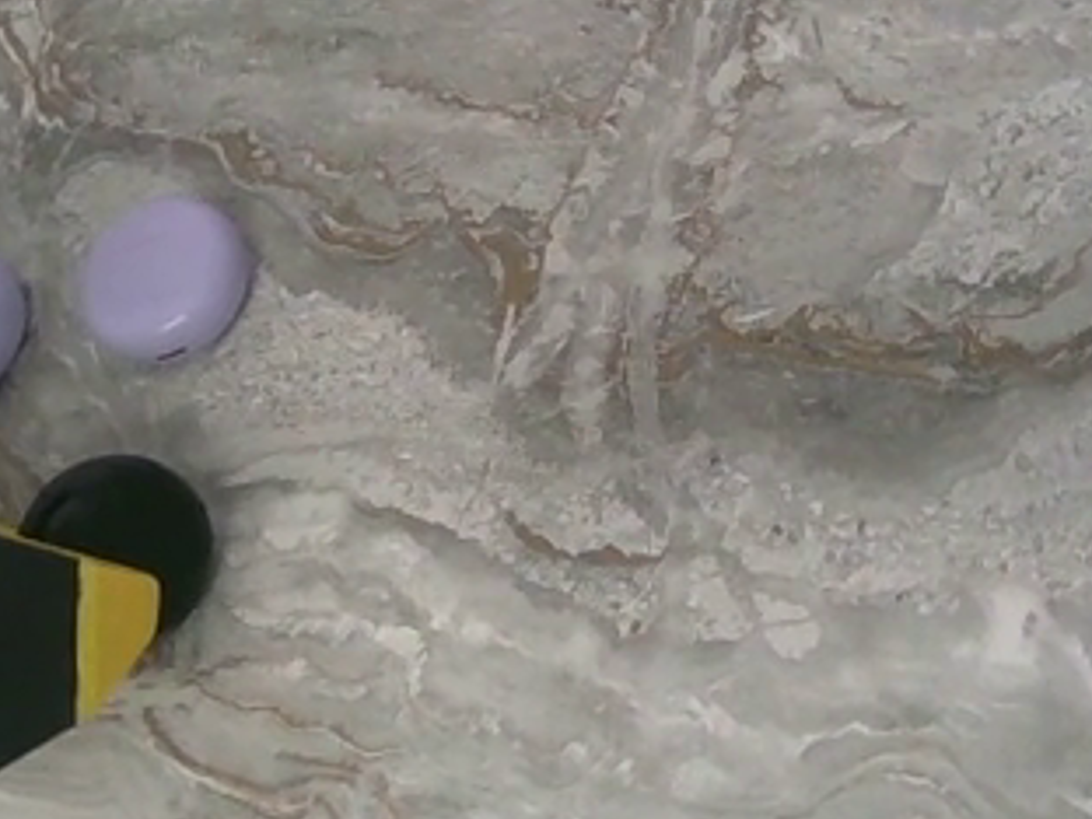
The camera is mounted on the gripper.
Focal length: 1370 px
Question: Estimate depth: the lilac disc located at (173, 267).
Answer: 37.8 centimeters.

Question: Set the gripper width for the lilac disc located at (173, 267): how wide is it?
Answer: 4.9 centimeters.

